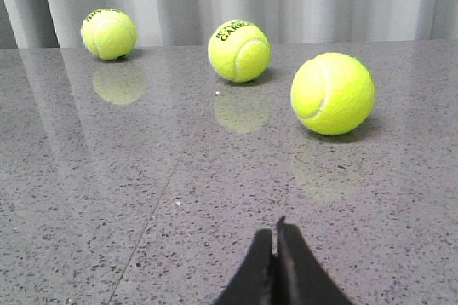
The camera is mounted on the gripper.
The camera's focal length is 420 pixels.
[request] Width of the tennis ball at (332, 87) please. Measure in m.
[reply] roughly 0.064 m
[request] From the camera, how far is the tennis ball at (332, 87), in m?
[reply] roughly 0.310 m
